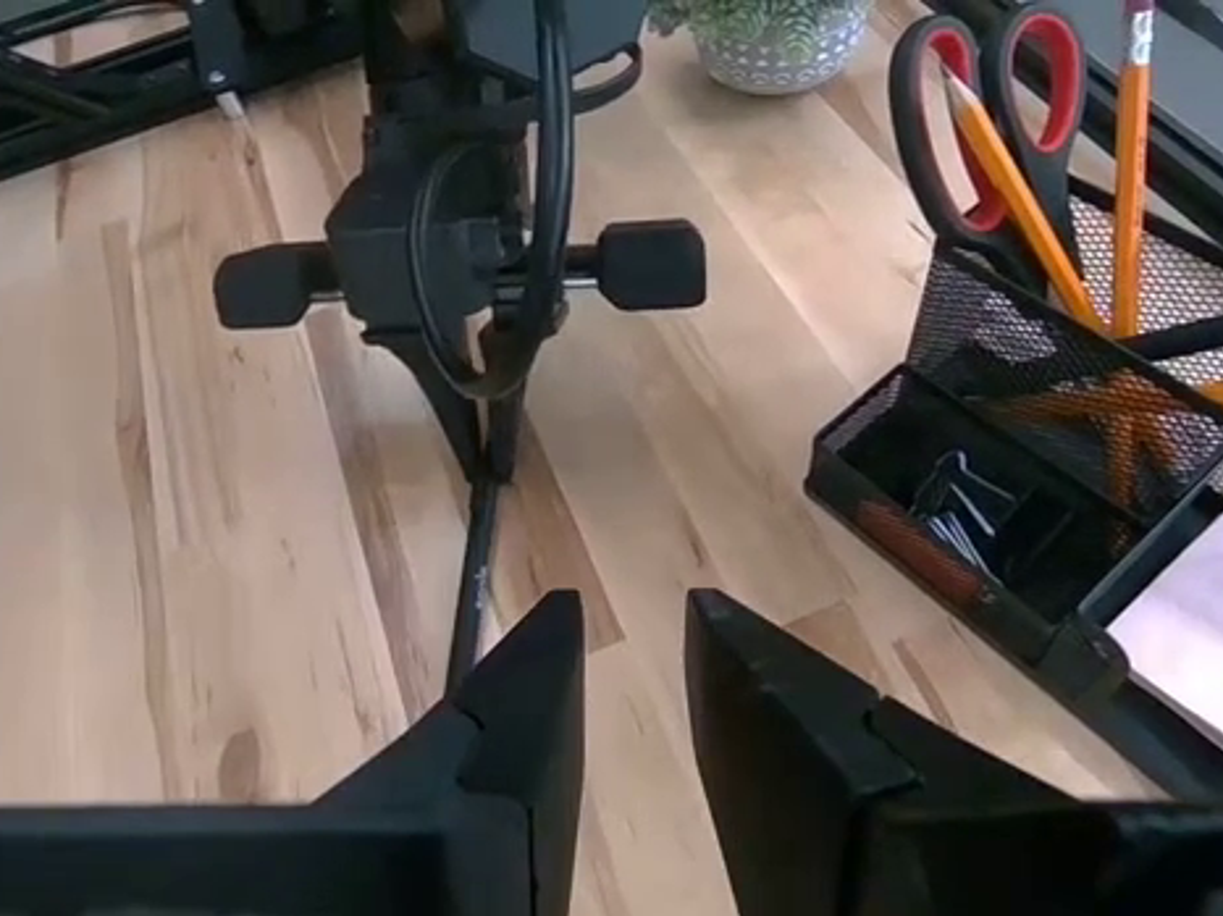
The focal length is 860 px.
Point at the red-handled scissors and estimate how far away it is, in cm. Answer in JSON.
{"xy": [977, 227], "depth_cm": 26.8}
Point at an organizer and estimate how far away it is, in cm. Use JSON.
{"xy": [1006, 402], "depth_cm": 30.0}
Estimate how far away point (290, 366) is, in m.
0.419
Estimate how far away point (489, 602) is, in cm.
33.7
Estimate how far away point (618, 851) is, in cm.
28.2
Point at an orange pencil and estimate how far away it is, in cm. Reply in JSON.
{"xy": [1135, 48], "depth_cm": 24.3}
